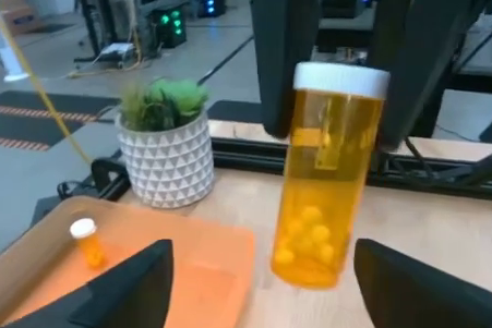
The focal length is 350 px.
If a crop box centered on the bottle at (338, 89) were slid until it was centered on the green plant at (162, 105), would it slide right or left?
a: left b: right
a: left
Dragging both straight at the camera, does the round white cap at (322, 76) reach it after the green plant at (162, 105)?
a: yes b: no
b: no
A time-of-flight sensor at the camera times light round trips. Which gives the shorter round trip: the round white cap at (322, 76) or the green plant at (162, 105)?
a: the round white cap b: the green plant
a: the round white cap
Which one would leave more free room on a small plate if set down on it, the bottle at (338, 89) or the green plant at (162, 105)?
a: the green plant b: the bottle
b: the bottle
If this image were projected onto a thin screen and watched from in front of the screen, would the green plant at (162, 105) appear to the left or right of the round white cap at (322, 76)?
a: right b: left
b: left
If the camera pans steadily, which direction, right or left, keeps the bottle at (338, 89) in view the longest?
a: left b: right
b: right
